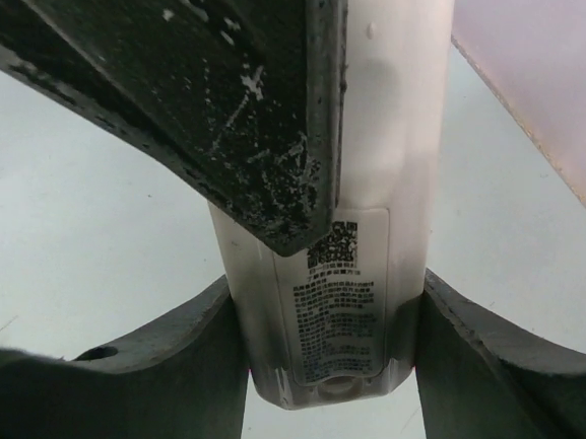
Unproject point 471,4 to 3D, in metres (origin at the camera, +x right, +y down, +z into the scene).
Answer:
(0.268, -0.323, 0.630)

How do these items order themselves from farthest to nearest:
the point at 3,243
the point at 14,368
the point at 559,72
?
the point at 559,72 > the point at 3,243 > the point at 14,368

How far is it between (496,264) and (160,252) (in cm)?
36.5

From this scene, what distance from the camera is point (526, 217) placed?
1.749 feet

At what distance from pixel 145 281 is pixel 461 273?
0.33m

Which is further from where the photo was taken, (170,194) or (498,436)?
(170,194)

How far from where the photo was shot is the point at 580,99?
21.68 inches

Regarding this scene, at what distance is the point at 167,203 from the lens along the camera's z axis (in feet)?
1.39

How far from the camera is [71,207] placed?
40.2 cm

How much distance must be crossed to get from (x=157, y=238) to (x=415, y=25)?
1.211 ft

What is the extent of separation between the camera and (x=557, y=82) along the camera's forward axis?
0.57 m

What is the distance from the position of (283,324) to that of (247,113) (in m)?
0.06

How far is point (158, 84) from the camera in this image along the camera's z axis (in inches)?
2.45

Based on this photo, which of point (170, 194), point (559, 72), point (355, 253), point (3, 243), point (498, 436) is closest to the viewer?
point (498, 436)

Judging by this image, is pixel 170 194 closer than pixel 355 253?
No

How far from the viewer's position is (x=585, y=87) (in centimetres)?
53.9

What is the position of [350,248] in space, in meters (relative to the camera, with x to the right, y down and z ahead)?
(0.012, 0.006, 0.091)

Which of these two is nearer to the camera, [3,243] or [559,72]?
[3,243]

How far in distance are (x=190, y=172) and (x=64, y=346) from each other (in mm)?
343

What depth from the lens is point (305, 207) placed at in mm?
71

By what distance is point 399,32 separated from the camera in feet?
0.23

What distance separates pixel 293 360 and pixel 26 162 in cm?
39.2

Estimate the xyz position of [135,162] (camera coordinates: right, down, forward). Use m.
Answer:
(-0.150, -0.055, 0.434)
